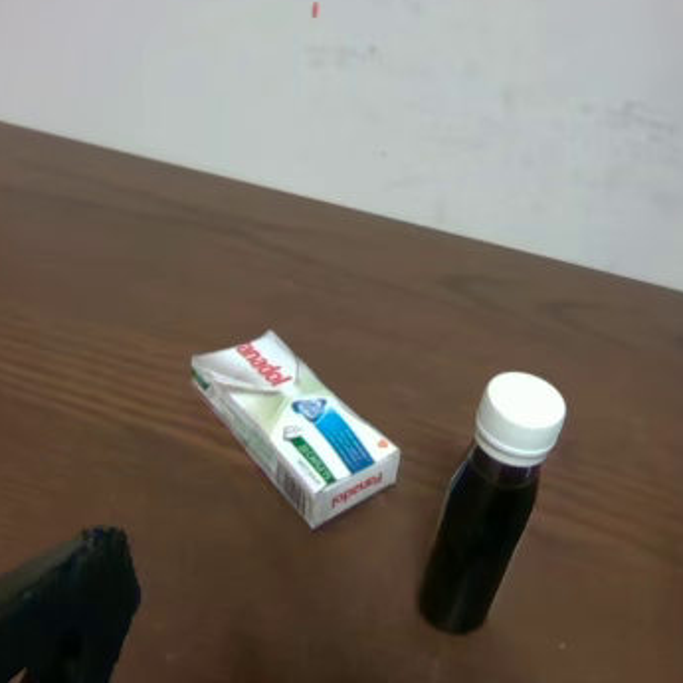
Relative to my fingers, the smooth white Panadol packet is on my left.
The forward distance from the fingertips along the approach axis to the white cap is 4.6 inches.
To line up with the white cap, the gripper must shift right.
